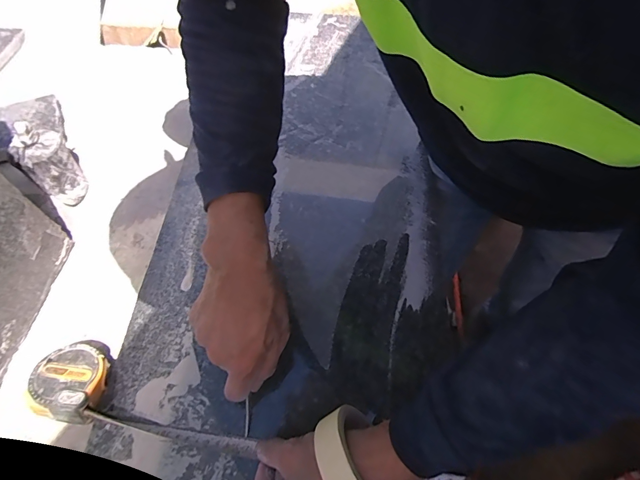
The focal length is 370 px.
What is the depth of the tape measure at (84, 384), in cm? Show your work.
Opposite edges: (27, 397), (258, 441)
Physical size ≈ 23.3 cm
Size in pixels = √((258 − 27)² + (441 − 397)²) = 235 px
Distance = focal length × physical size ÷ size in pixels = 370 × 23.3 ÷ 235 = 36.7 cm
